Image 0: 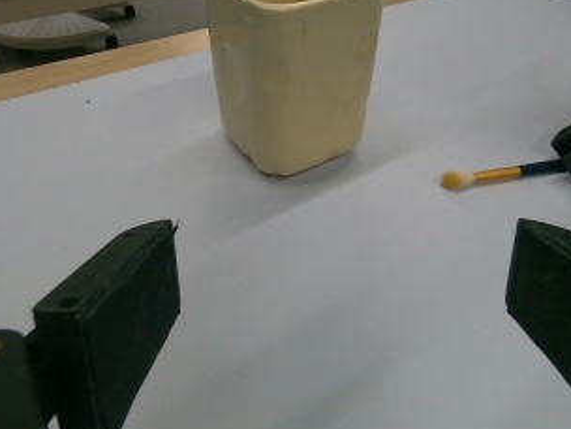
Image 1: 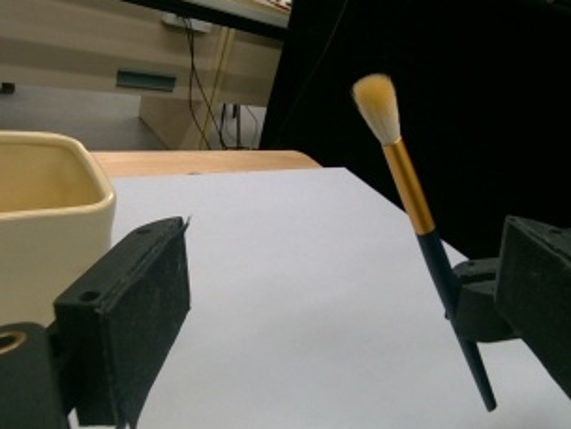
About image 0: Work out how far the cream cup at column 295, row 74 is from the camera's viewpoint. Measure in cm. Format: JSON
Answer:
{"estimate_cm": 21.2}
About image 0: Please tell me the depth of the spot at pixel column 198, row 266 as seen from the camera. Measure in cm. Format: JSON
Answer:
{"estimate_cm": 22.2}
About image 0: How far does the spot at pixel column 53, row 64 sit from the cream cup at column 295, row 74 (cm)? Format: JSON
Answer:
{"estimate_cm": 32.9}
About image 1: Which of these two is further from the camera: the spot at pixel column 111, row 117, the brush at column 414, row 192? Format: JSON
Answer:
{"estimate": "spot at pixel column 111, row 117"}
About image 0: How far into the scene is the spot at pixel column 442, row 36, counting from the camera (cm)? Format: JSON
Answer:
{"estimate_cm": 42.9}
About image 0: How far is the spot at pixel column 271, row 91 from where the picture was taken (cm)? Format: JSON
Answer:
{"estimate_cm": 21.8}
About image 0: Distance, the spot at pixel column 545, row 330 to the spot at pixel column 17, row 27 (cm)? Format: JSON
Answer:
{"estimate_cm": 198.3}
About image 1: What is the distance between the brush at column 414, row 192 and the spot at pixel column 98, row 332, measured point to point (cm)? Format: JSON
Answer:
{"estimate_cm": 10.4}
